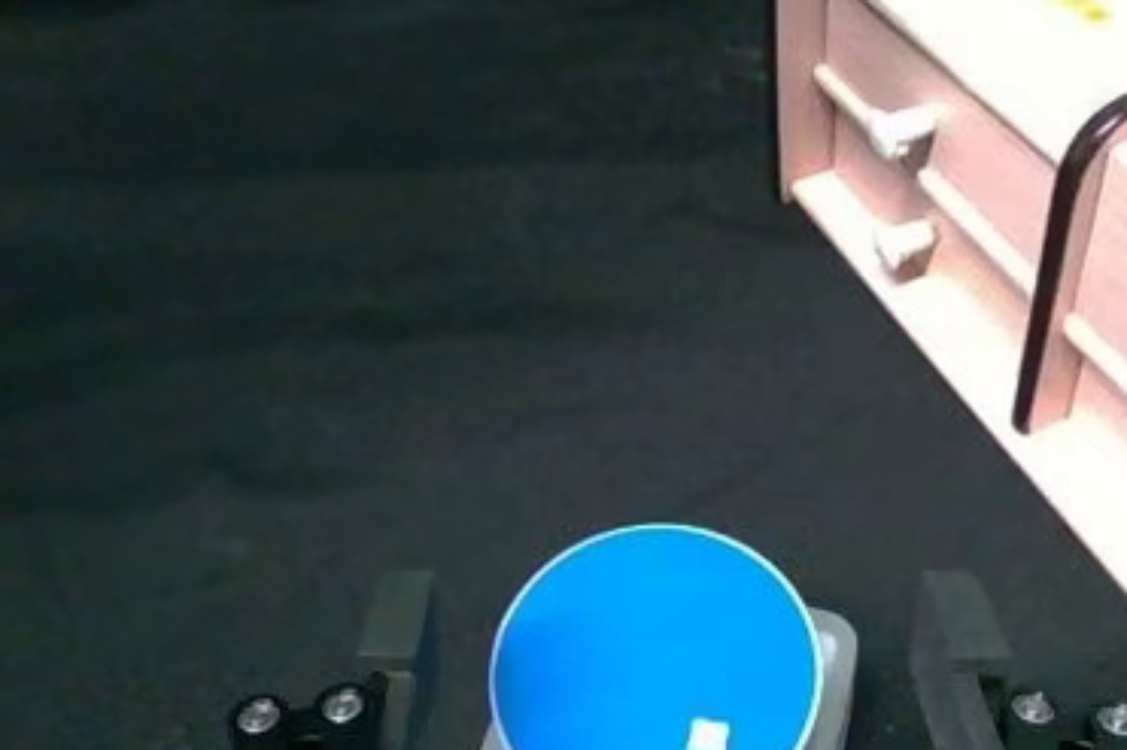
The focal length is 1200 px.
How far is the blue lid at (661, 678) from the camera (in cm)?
19.2
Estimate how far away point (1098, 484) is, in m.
0.268
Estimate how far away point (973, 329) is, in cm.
30.3
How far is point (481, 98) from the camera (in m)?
0.417
